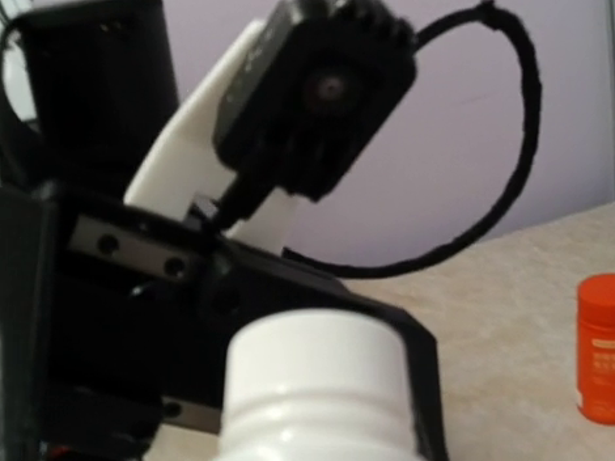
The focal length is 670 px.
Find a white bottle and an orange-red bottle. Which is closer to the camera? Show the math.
White bottle: at (318, 417), depth: about 8.4 cm
Orange-red bottle: at (611, 299), depth: about 44.6 cm
Comparison: 8.4 < 44.6
Closer to the camera: white bottle
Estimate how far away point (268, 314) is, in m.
0.182
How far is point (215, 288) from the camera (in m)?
0.175
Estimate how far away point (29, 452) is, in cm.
9.9
